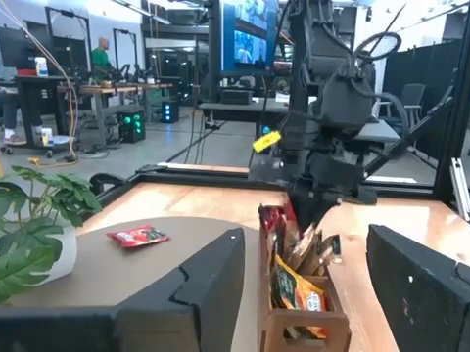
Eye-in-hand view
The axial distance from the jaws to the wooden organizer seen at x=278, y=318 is 109mm.
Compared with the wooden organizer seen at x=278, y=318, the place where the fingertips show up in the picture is higher.
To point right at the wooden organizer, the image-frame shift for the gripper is down.
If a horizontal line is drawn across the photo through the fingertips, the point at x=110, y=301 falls below it.
